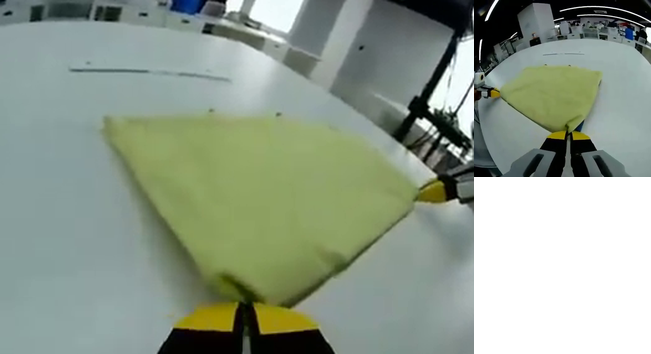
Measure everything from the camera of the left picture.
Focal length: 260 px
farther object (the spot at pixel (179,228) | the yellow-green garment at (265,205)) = The yellow-green garment at (265,205).
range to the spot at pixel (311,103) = 55 centimetres.
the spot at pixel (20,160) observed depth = 15 centimetres.
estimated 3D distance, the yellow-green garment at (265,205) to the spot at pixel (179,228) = 7 centimetres.
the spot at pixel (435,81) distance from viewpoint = 67 centimetres.
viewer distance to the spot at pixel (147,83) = 33 centimetres.
